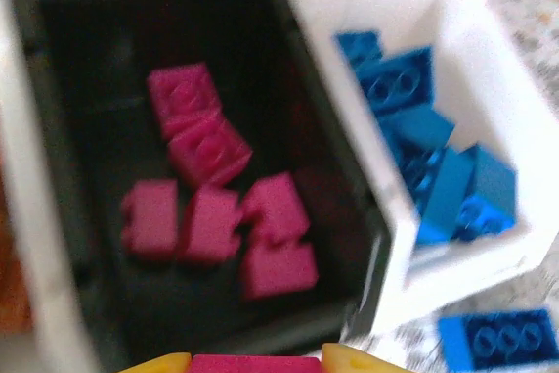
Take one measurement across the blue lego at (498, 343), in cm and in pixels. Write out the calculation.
Real size ≈ 2.9 cm
Opposite edges: (494, 313), (501, 366)
Apparent size = √((501 − 494)² + (366 − 313)²) = 53 px
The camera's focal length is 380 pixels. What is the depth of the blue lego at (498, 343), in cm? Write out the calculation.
Distance from the camera = focal length × real size ÷ apparent size = 380 × 2.9 ÷ 53 = 20.8 cm
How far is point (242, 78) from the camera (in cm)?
22.1
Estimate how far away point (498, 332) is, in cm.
21.6
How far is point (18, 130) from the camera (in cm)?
13.2
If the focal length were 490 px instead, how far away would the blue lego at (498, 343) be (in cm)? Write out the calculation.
Distance from the camera = focal length × real size ÷ apparent size = 490 × 2.9 ÷ 53 = 26.8 cm
